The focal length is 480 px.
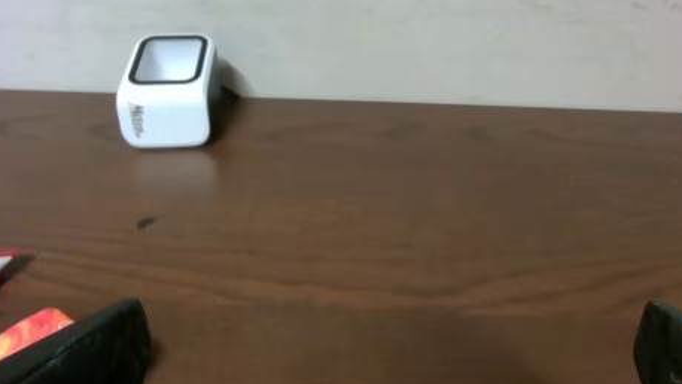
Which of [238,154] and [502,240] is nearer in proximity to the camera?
[502,240]

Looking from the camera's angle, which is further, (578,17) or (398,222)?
(578,17)

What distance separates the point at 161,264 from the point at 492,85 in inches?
16.66

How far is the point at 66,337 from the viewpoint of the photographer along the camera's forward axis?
8.4 cm

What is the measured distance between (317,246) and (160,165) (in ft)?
0.661

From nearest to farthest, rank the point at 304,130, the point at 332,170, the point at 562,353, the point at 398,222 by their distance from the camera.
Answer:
the point at 562,353
the point at 398,222
the point at 332,170
the point at 304,130

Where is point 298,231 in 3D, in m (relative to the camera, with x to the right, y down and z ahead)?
(-0.033, 0.031, 0.395)

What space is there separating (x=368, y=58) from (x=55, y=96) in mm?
399

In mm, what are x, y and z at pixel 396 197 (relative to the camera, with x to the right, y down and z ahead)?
(51, 4, 429)

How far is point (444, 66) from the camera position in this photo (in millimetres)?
574

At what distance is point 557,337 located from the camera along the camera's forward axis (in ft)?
0.972

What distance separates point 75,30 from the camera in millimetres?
609

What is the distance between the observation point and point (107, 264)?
1.214 feet

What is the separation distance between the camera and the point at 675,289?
323 millimetres

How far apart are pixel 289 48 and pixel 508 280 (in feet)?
1.273

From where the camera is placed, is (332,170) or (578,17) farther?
(578,17)

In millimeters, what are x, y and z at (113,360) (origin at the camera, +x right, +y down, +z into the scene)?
(-40, 30, 91)

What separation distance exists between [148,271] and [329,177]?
0.176 m

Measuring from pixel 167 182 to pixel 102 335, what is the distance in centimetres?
39.3

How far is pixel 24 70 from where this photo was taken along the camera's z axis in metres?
0.650

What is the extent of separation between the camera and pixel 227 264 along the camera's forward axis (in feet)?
1.202

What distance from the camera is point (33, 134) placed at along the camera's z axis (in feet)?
1.805

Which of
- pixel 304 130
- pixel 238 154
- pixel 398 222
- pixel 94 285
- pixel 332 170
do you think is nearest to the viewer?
pixel 94 285
